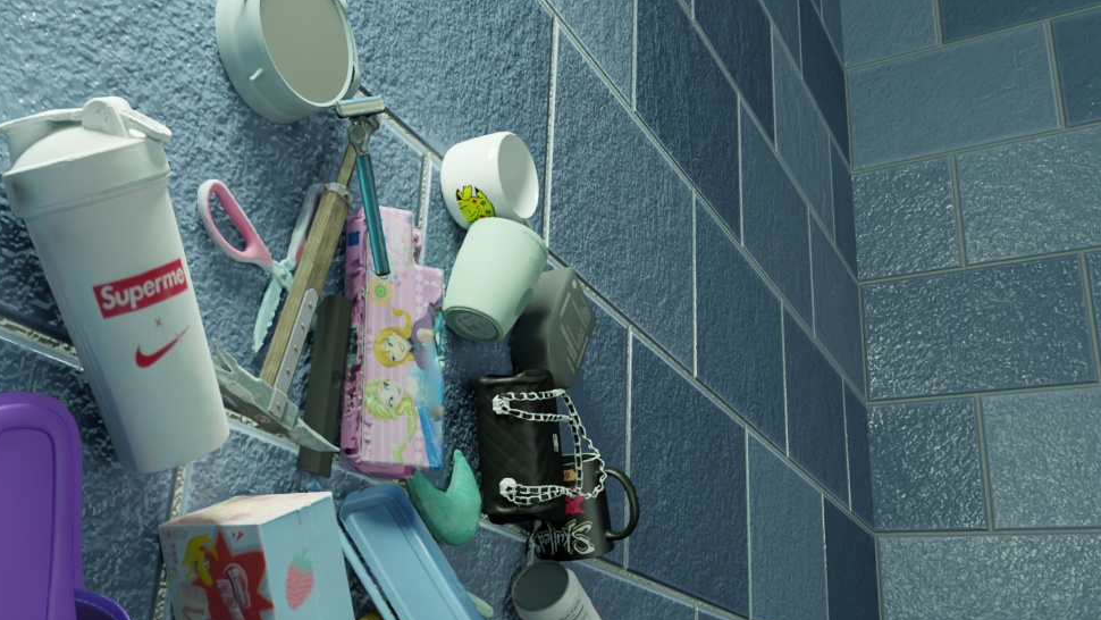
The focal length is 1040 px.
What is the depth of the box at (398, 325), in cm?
88.4
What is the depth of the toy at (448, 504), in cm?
95.5
